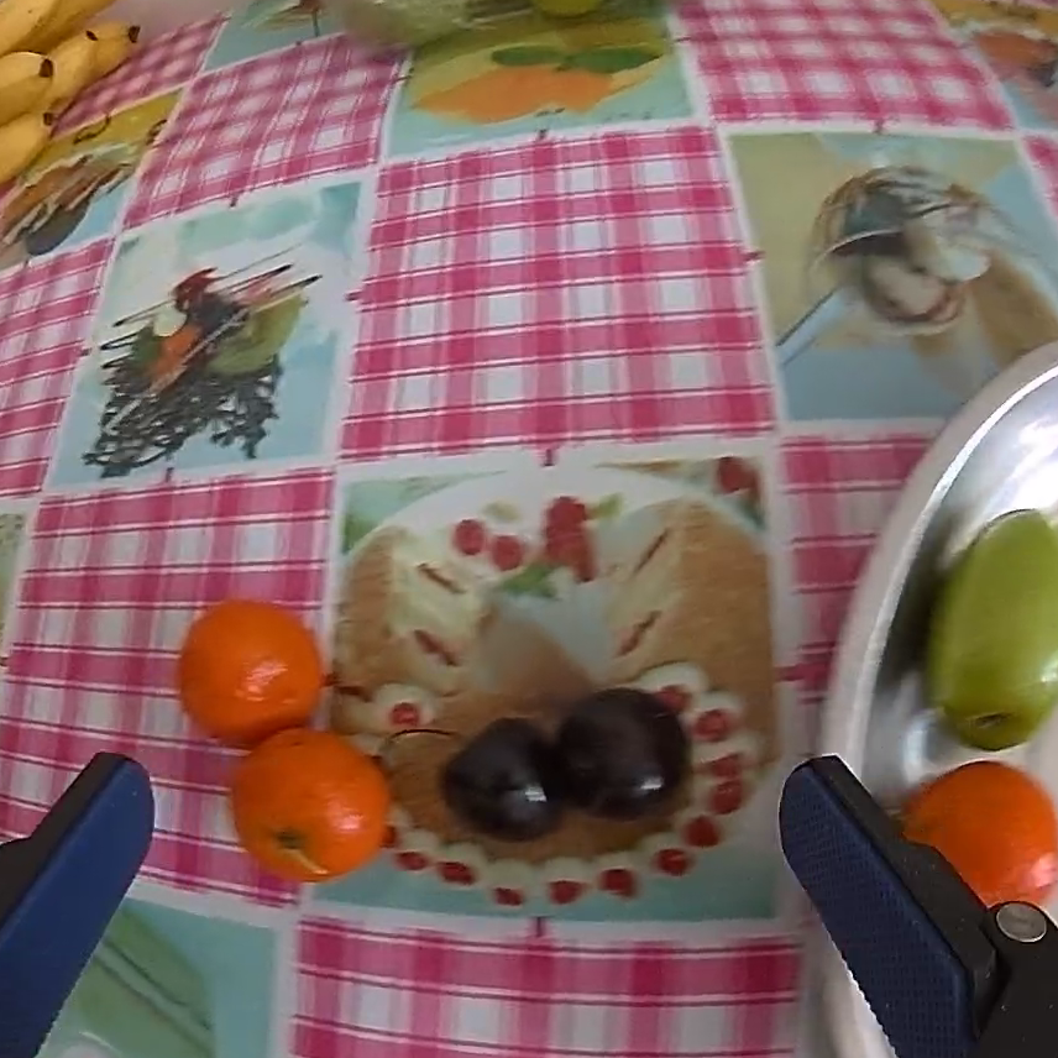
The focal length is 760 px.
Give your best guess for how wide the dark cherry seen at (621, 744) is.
2.9 centimeters.
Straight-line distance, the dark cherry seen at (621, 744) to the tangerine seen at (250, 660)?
8.6 centimeters.
